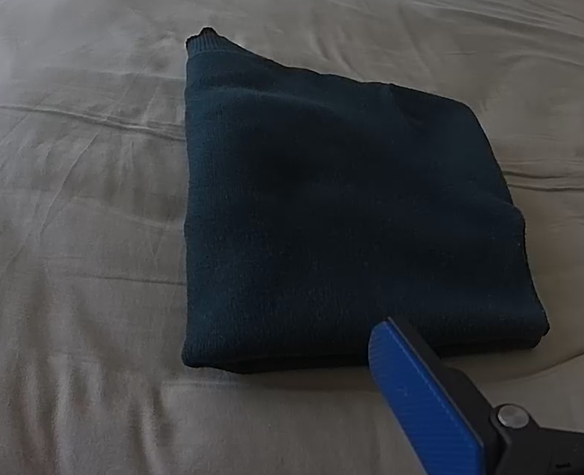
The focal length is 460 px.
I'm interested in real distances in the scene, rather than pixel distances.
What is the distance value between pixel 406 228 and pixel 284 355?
0.12 m

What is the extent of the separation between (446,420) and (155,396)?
7.01 inches

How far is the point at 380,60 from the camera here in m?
0.50

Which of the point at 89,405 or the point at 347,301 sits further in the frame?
the point at 347,301

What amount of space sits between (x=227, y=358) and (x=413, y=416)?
0.463 feet

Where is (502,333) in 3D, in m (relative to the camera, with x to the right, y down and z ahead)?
(0.134, 0.061, 0.262)

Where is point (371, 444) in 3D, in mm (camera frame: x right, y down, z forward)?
(48, 111, 230)

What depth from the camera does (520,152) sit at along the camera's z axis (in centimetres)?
43.3

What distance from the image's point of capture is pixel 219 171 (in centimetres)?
27.3

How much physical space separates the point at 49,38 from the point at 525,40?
70.8cm

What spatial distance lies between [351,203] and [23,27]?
0.42 metres

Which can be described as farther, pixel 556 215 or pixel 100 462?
pixel 556 215

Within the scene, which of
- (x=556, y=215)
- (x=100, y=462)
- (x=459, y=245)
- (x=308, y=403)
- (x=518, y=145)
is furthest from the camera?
(x=518, y=145)

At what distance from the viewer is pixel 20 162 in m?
0.29

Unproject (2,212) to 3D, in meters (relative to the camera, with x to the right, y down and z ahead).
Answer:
(-0.192, -0.013, 0.263)

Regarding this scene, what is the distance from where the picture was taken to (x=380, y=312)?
0.25m

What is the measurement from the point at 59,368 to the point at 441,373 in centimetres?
20.0

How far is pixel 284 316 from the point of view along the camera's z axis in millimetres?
230

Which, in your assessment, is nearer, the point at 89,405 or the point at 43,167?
the point at 89,405

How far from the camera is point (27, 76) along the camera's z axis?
0.36 meters

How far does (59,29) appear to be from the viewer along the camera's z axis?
0.42 meters

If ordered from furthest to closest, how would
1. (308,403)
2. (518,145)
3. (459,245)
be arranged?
(518,145)
(459,245)
(308,403)

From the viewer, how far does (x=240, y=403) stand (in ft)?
0.76
